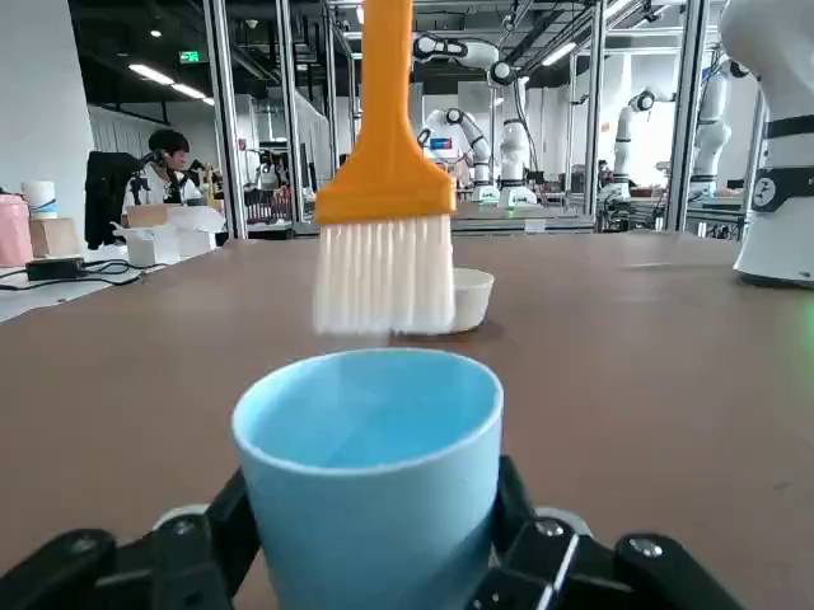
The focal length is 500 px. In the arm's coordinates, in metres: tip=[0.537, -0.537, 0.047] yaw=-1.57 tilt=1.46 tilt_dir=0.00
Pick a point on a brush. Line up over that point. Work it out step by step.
Brush: at (384, 205)
Going straight down, the gripper lands at: (383, 471)
Offset right in the image ≈ 0.002 m
Offset up in the image ≈ 0.034 m
Image right, in the arm's axes = (cos(yaw), sin(yaw)) = (cos(-1.57), sin(-1.57)) = (0.001, -1.000)
Image up, in the arm's axes = (-sin(yaw), cos(yaw)) = (1.000, 0.001)
Move = offset right × image right + offset up × image up = 0.002 × (0.001, -1.000) + 0.034 × (1.000, 0.001) = (0.034, -0.002) m
New position = tip + move = (0.537, -0.537) + (0.034, -0.002) = (0.571, -0.539) m
Distance to move = √(0.034² + (-0.002)²) = 0.034 m
Lined up before the move (within 0.02 m)? 0.034 ≥ 0.02, so no
